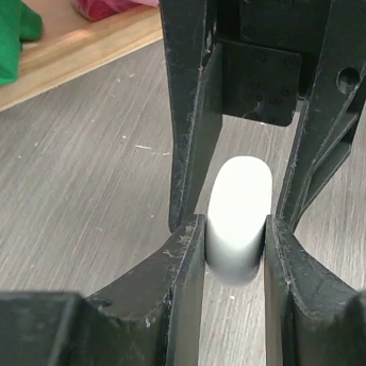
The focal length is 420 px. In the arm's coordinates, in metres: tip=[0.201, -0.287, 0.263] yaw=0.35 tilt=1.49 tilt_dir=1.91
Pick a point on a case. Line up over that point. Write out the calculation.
Case: pixel (239, 218)
Where the gripper would land: (230, 225)
Offset right in the image ≈ 0.001 m
Offset up in the image ≈ -0.006 m
Image right, in the arm's axes = (cos(yaw), sin(yaw)) = (cos(0.35), sin(0.35)) = (0.939, 0.343)
Image up, in the arm's axes = (-sin(yaw), cos(yaw)) = (-0.343, 0.939)
Move = offset right × image right + offset up × image up = 0.001 × (0.939, 0.343) + (-0.006) × (-0.343, 0.939) = (0.003, -0.005) m
New position = tip + move = (0.201, -0.287) + (0.003, -0.005) = (0.204, -0.292) m
Distance to move = √(0.003² + (-0.005)²) = 0.006 m
Already lined up (within 0.02 m)? 0.006 < 0.02, so yes
